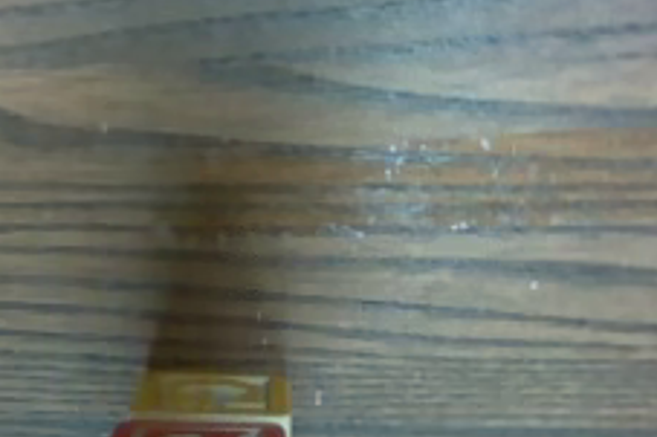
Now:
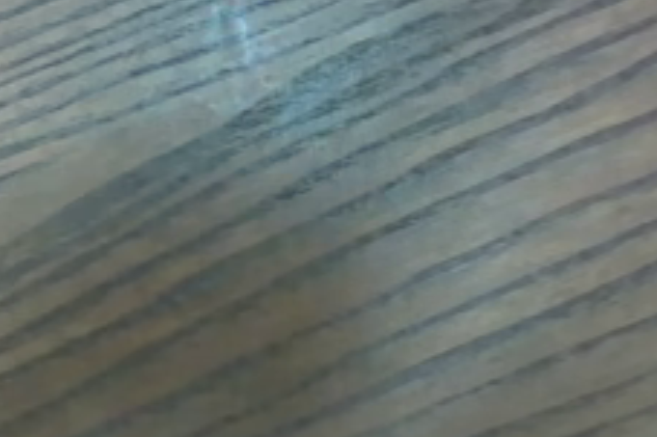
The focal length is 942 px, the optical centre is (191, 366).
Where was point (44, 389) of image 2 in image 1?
out of view
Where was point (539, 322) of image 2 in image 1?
out of view
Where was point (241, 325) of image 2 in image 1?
out of view
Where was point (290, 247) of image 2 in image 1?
out of view
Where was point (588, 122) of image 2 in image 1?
out of view
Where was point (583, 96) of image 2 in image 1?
out of view
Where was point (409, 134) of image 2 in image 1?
out of view
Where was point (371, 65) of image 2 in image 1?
out of view
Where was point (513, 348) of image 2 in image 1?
out of view
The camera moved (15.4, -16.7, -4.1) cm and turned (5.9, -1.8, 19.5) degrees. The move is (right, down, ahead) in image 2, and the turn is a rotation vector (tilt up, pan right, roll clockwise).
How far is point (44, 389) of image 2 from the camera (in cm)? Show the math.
In image 1: out of view, so can't triangulate
Estimated depth ≈ 20.4 cm
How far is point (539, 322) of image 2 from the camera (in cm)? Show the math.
In image 1: out of view, so can't triangulate
Estimated depth ≈ 19.8 cm
